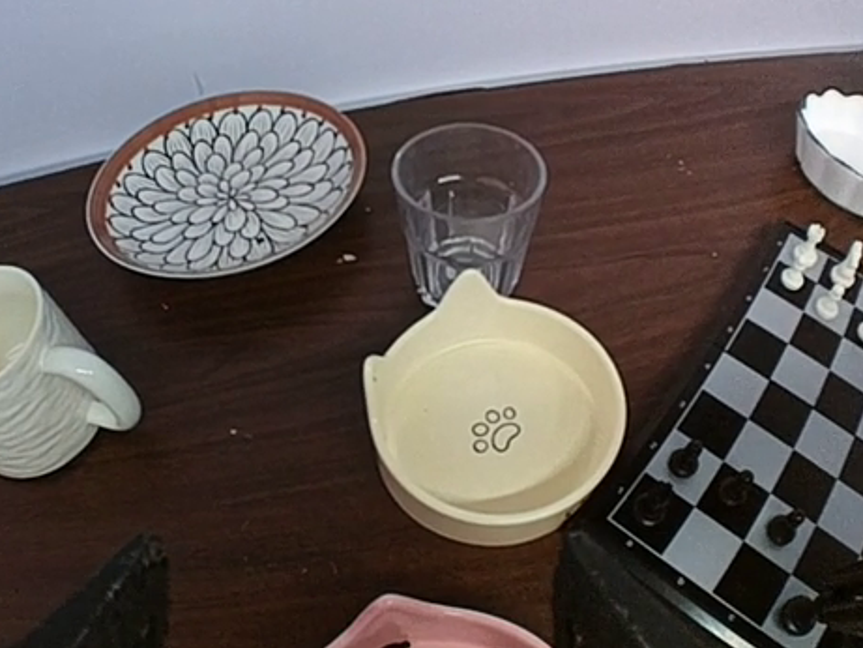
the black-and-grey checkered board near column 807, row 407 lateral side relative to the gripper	Right
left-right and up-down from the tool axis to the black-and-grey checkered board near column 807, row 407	Right 25 centimeters, then down 11 centimeters
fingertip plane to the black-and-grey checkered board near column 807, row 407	16 centimeters
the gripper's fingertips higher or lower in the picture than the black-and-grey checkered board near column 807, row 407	Lower
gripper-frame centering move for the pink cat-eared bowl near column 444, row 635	Right 4 centimeters, then down 16 centimeters
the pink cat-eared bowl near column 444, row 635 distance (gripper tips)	19 centimeters
